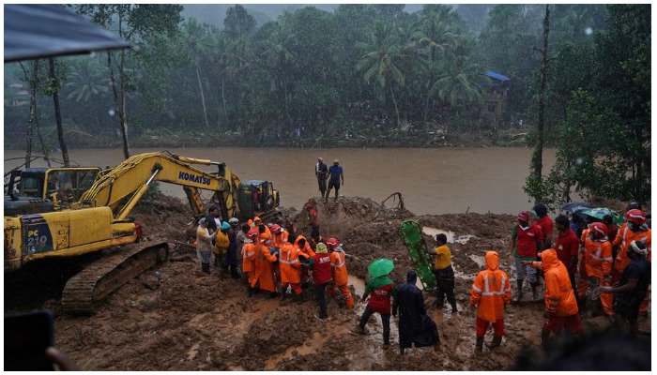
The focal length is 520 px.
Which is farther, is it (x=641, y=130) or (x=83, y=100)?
(x=83, y=100)

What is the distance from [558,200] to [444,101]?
2500 cm

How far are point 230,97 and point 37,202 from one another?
41.0 metres

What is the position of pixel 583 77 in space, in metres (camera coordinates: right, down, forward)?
(9.21, -3.99, 18.77)

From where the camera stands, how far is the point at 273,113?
43.7 m

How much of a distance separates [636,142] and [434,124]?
25.4m

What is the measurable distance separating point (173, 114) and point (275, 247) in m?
43.9

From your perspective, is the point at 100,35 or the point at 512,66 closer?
the point at 100,35

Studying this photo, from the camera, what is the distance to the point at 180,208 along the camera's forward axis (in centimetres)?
1822

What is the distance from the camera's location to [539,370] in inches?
65.9

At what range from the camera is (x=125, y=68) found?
4488 cm

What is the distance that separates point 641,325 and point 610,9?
13.6 m

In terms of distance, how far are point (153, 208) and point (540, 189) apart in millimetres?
13125

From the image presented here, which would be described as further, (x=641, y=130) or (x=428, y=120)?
(x=428, y=120)

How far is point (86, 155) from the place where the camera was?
143 feet

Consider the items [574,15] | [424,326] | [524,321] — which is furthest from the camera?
[574,15]

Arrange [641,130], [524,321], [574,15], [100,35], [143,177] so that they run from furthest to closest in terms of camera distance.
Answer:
[574,15], [641,130], [143,177], [524,321], [100,35]

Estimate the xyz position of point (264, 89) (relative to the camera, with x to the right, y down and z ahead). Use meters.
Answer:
(-5.29, -8.08, 42.75)

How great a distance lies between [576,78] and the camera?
19.0 meters

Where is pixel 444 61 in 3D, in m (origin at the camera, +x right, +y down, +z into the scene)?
(8.92, -9.71, 39.94)

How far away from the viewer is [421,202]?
21484 mm

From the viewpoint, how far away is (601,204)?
1498cm

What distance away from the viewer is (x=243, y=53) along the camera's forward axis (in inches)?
1756
